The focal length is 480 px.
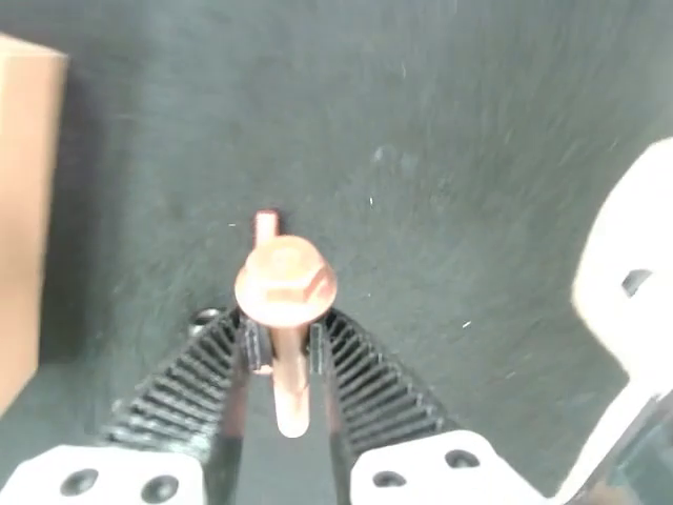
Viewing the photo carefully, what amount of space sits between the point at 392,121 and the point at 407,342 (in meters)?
0.102

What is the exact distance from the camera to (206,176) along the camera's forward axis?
20.5 cm

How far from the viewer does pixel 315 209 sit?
208 mm

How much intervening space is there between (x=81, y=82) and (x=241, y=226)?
0.086 metres

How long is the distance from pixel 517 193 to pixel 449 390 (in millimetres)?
100

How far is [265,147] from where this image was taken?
20.0 cm

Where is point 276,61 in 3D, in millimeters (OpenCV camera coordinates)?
(-20, -72, 188)

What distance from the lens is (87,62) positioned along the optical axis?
0.625ft

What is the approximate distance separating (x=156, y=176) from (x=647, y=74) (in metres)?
0.202

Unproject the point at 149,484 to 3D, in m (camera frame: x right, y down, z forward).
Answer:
(-0.026, 0.036, 0.071)

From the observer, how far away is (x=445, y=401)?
0.236 metres

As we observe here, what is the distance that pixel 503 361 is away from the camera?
22.8 cm

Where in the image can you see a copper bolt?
[284, 286]

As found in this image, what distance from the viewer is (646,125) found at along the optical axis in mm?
191

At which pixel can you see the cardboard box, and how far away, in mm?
(24, 211), 188 mm

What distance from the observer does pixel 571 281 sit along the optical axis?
21.4 centimetres
